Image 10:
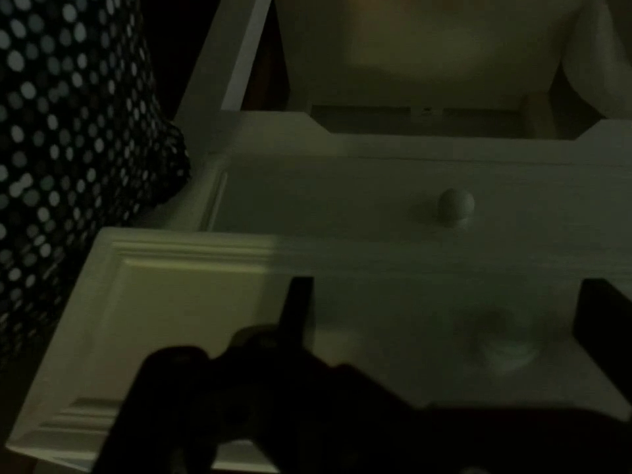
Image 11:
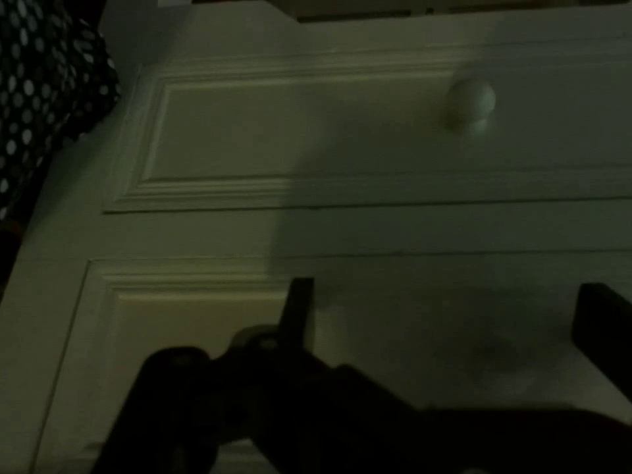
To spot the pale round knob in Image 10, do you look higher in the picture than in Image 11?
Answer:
no
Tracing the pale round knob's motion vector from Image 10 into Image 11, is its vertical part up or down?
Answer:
up
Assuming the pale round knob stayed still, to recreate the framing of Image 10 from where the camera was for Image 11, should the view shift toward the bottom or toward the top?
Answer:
toward the top
